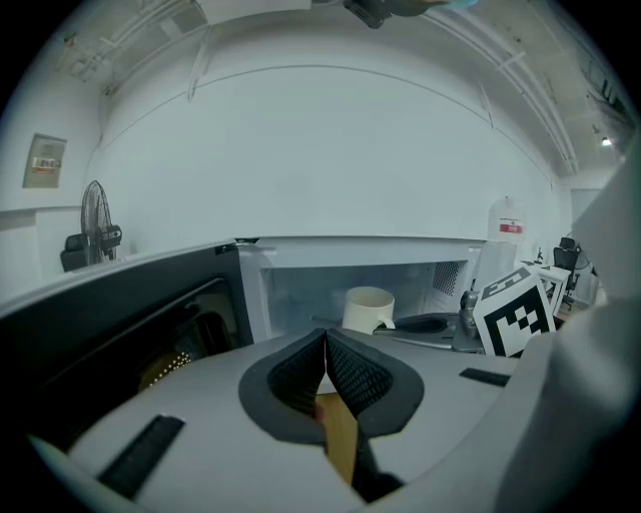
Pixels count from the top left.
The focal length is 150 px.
Operator: Is the spot at pixel (333, 369) further away from the camera than the spot at pixel (260, 298)? Return a boolean.
Robot: false
Operator: Which is farther from the spot the photo was taken from, the spot at pixel (251, 236) or the cup seen at (368, 309)?
Robot: My answer is the cup seen at (368, 309).
Operator: Check whether the distance from the camera to the spot at pixel (225, 328) is below 3 inches. Return a boolean.
Robot: false
Operator: The spot at pixel (327, 249): less than 4 inches from camera? Return a boolean.
Robot: false
Operator: How far does the camera sit from the spot at pixel (238, 330)?
Robot: Maybe 4.5 inches.
Operator: Estimate, in the real 3D scene, the distance from the spot at pixel (338, 254) to the cup seen at (368, 309).
Robot: Straight line: 4.4 inches.
Operator: Check whether the distance from the camera to the spot at pixel (338, 254) exceeds 14 inches. Return a boolean.
Robot: false
